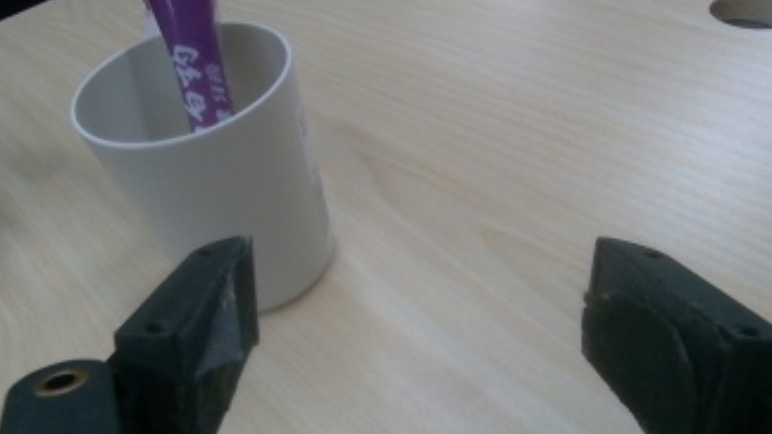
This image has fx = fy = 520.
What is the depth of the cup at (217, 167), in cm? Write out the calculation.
Actual size ≈ 6.9 cm
Endpoints: (146, 221), (300, 105)
Size in the image = sqrt((300 - 146)^2 + (221 - 105)^2) = 193 px
Distance = focal length * actual size / size in the image = 520 * 6.9 / 193 = 18.6 cm
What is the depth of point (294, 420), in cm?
19.1
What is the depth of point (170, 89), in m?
0.213
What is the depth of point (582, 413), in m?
0.179
